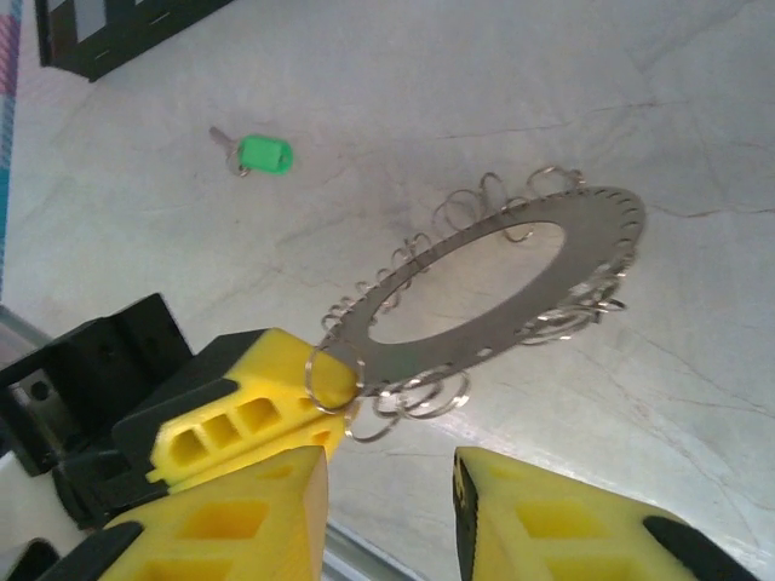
### how wide the green key is? In millimetres, please.
23 millimeters

### How far is the green key from me, looking through this camera? In millimetres, please.
326 millimeters

